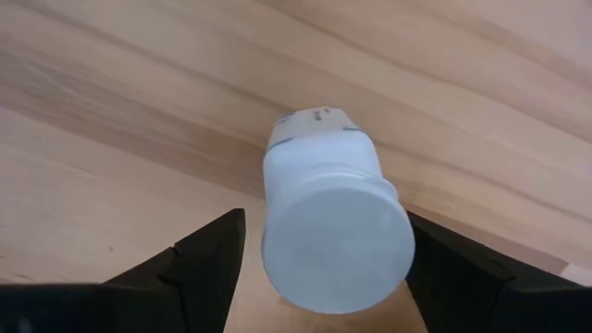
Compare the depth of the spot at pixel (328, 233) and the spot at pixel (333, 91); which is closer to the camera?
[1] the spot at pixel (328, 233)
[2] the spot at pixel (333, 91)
[1]
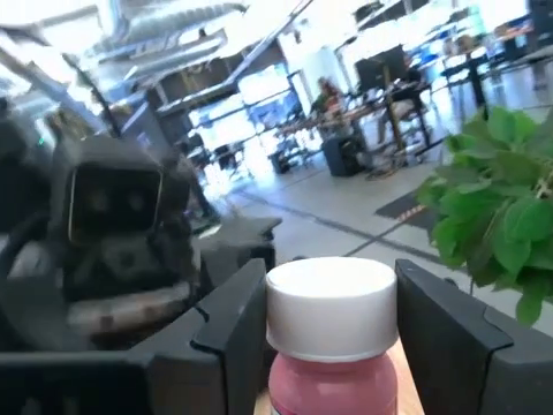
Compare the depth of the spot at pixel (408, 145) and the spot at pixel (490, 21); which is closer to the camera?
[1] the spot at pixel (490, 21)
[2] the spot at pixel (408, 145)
[1]
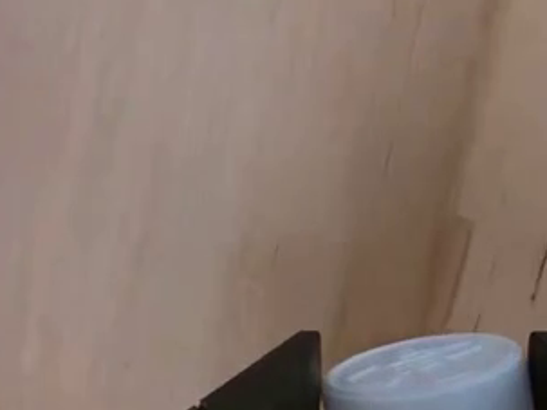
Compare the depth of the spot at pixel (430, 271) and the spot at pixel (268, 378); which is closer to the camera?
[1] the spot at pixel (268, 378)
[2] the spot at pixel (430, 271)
[1]
